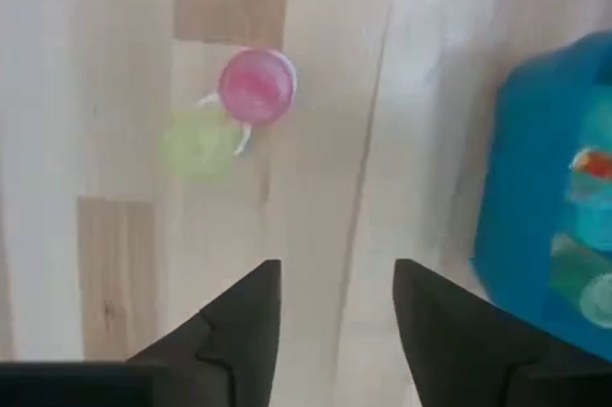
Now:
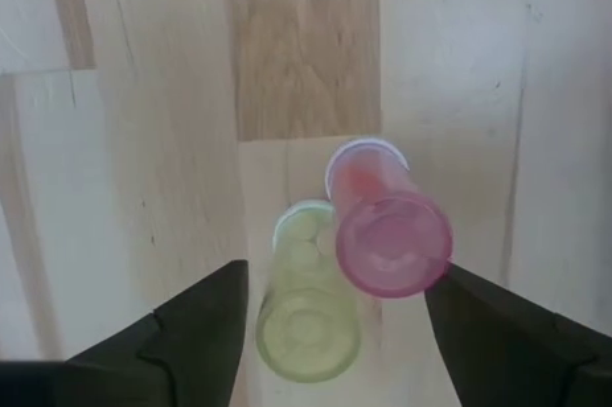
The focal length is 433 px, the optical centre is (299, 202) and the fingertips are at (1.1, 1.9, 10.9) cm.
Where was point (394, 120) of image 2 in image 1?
[291, 43]
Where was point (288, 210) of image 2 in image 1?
[206, 96]
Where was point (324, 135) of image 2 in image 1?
[239, 44]
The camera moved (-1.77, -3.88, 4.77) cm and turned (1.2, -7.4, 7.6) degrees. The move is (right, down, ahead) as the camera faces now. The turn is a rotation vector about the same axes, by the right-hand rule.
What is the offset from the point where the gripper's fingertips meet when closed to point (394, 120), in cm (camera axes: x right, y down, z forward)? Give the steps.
In image 1: (291, 43)
Lens distortion: small
Corrected for the turn = (291, 43) rotated by (-1.2, 7.4, -7.6) degrees = (326, 52)
Shift in x = 326 - 394 = -68 px
Pixels from centre = 326 - 299 = 27 px
Depth = (focal length · move right - pixels from centre · move ahead) / shift = (433 · (-1.77) - 27 · 4.77) / (-68) = (-766.41 - 128.79) / (-68) = -895.2 / (-68) = 13.2 cm
Right of the camera = (x - centre x) · depth / focal length = (394 - 299) · 13.2 / 433 = 2.9 cm
Down from the camera = (y - centre y) · depth / focal length = (120 - 202) · 13.2 / 433 = -2.5 cm
Offset = (right, down, depth) - fingertips = (2.9, -2.5, 13.2) - (1.1, 1.9, 10.9) = (1.8, -4.4, 2.3) cm
Would closing now pinch that exact spot? no
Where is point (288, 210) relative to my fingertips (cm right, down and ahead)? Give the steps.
In image 1: (206, 96)
Lens distortion: small
Corrected for the turn = (206, 96) rotated by (-1.2, 7.4, -7.6) degrees = (251, 117)
Shift in y = 117 - 210 = -93 px
Pixels from centre = 117 - 202 = -85 px
Depth = (focal length · move down - pixels from centre · move ahead) / shift = (433 · (-3.88) - (-85) · 4.77) / (-93) = (-1680.04 - (-405.45)) / (-93) = -1274.59 / (-93) = 13.7 cm
Right of the camera = (x - centre x) · depth / focal length = (288 - 299) · 13.7 / 433 = -0.3 cm
Down from the camera = (y - centre y) · depth / focal length = (210 - 202) · 13.7 / 433 = 0.3 cm
Offset = (right, down, depth) - fingertips = (-0.3, 0.3, 13.7) - (1.1, 1.9, 10.9) = (-1.4, -1.6, 2.8) cm
Would closing now pinch that exact spot? no
